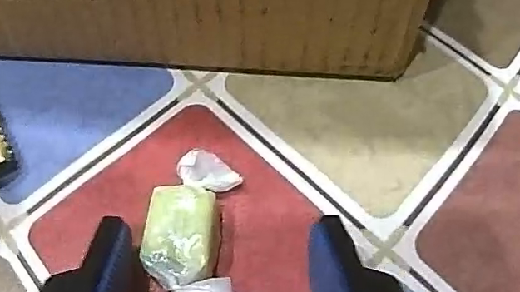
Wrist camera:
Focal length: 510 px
Question: If a hook dragged the pale green snack horizontally until it reached the nearer side edge of the picture, would it move right or left?
Answer: Left

Question: Looking at this photo directly, which side of the picture is the pale green snack on, left or right?
Answer: Left

